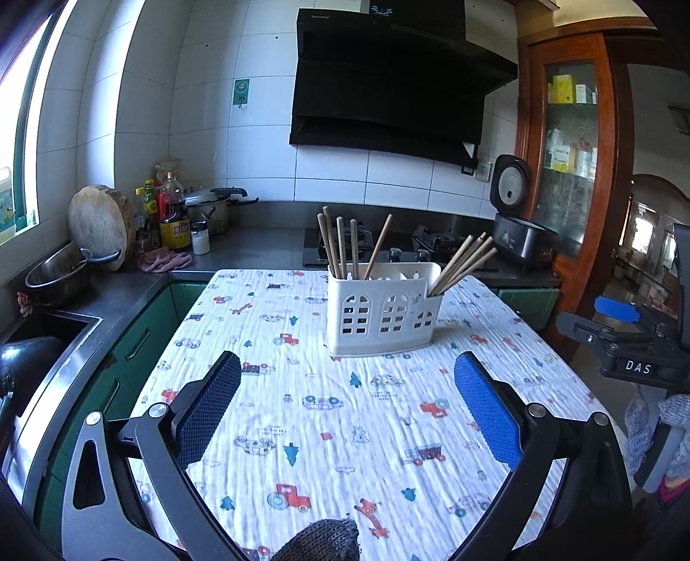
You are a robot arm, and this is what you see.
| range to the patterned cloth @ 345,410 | 33.5 cm. |
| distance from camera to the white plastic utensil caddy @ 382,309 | 40.8 cm. |
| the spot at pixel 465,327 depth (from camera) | 54.0 cm. |
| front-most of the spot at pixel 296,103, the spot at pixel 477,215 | The spot at pixel 296,103. |
